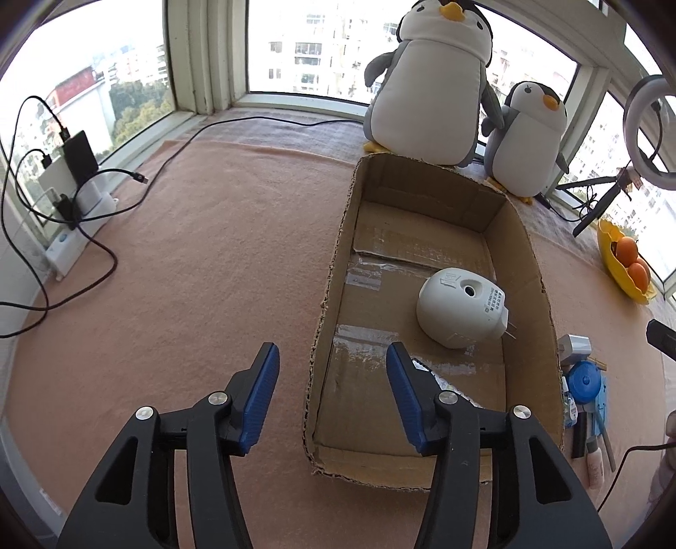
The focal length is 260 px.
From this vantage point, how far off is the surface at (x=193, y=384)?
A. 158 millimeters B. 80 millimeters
A
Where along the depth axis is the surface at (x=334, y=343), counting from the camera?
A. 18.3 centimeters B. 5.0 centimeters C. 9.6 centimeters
A
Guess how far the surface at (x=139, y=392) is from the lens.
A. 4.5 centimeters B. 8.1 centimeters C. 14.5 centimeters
C
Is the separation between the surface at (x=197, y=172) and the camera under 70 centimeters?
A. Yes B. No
A
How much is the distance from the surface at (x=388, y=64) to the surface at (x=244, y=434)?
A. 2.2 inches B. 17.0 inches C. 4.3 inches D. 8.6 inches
B
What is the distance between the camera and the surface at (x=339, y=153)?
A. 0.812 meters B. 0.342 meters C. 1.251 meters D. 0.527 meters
B
